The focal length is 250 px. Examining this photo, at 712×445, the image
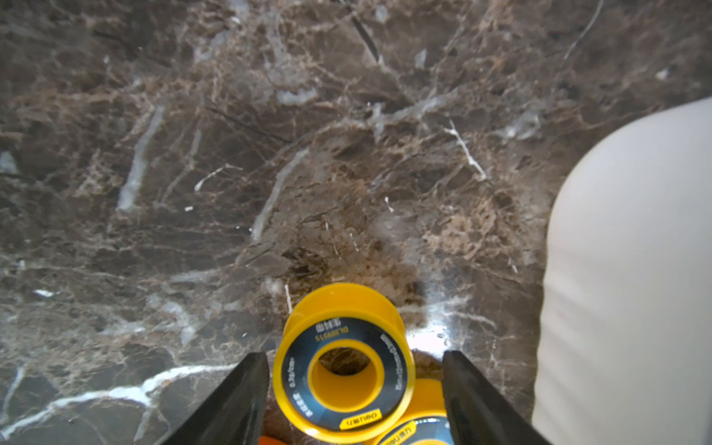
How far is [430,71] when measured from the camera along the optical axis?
0.309 ft

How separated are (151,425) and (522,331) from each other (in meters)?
0.18

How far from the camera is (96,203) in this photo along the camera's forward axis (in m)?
0.10

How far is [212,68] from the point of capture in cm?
9.3

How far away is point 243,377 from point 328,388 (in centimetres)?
3.8

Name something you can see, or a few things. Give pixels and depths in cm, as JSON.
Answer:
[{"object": "dark-centred yellow spool", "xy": [343, 369], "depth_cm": 11.5}]

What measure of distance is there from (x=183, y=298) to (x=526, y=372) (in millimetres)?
158

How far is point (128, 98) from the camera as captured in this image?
0.307 ft

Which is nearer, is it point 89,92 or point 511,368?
point 89,92

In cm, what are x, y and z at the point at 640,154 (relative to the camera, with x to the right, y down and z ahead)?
(11.2, -2.5, 9.7)

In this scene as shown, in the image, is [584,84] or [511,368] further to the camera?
[511,368]

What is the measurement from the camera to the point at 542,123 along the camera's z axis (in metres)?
0.10

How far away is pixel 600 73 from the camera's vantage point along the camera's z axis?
9.6cm

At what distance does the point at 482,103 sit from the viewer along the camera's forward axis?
0.317 ft

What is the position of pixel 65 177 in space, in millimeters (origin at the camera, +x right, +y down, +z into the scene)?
(-113, -16, 98)

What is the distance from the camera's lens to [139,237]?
0.10 meters

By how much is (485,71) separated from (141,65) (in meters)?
0.13
